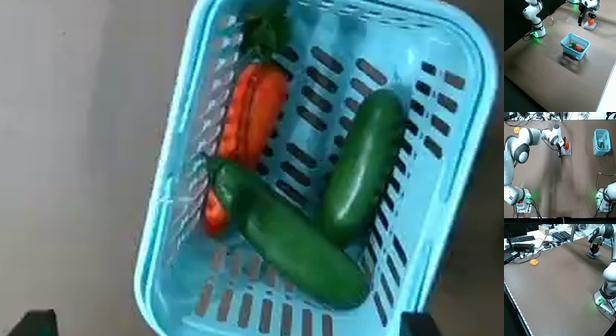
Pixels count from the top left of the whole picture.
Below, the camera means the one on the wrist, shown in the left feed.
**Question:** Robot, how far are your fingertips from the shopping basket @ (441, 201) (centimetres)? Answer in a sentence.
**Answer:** The gap from the gripper tips to the shopping basket @ (441, 201) is around 26.3 centimetres.

